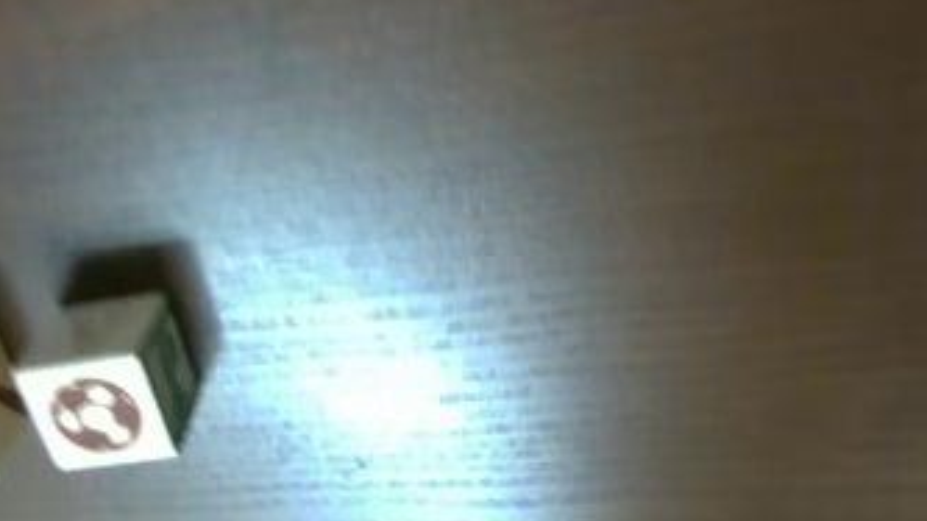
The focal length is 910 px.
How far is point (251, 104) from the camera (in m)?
0.20
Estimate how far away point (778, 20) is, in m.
0.18
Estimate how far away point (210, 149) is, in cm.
20.2
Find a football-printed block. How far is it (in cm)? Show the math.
Pixel: (107, 388)
Endpoints: (24, 398), (194, 370)
Size in the image = √((194 - 24)² + (398 - 370)²) = 172 px
True size ≈ 4.1 cm
Distance from the camera = focal length · true size / size in the image = 910 · 4.1 / 172 = 21.7 cm
